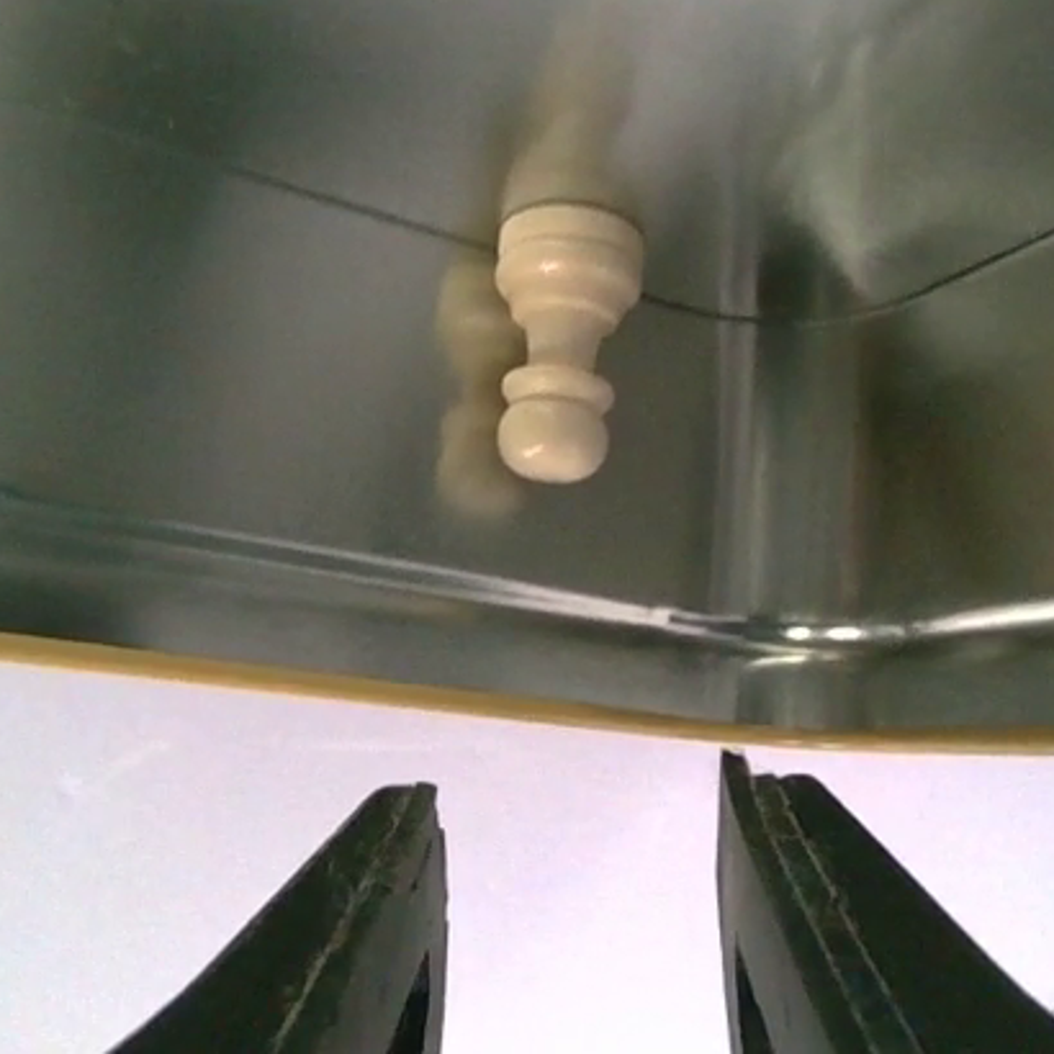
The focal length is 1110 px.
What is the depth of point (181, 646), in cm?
10.2
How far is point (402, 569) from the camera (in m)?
0.116
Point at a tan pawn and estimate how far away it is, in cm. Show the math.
Position in the image: (571, 245)
Endpoints: (568, 204), (568, 482)
Apparent span = 482 - 204 = 278 px
Physical span ≈ 3.0 cm
Distance = focal length * physical span / apparent span = 1110 * 3.0 / 278 = 12.0 cm
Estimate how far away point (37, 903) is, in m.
0.377
